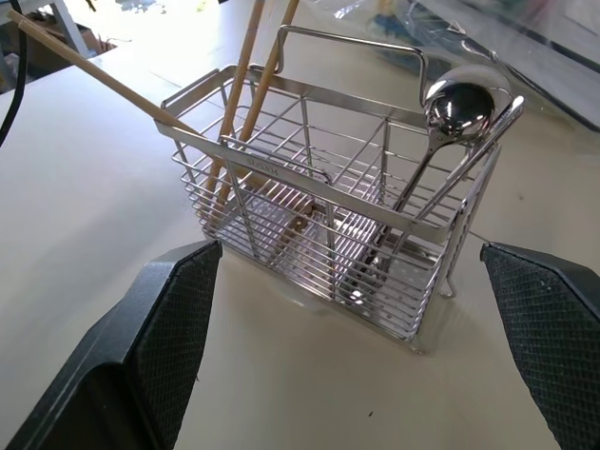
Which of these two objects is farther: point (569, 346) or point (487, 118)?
point (487, 118)

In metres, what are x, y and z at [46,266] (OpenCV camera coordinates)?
(-0.239, 0.039, 0.347)

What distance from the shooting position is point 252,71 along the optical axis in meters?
0.270

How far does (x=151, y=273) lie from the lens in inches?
2.95

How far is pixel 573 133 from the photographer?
0.420m

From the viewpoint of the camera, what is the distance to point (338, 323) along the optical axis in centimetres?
28.9

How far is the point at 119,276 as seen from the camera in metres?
0.333

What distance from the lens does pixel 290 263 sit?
326 mm

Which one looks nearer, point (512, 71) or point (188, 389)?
point (188, 389)

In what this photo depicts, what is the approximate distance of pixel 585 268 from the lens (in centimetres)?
7.5

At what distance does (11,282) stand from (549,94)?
0.596m

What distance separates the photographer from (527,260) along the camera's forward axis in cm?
8.3

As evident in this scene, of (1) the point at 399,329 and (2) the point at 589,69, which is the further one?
(2) the point at 589,69

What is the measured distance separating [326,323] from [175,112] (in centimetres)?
19.1

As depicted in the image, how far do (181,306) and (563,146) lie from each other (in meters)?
0.469

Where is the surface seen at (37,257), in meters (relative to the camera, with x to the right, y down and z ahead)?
(-0.253, 0.031, 0.355)

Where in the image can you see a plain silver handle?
(475, 149)
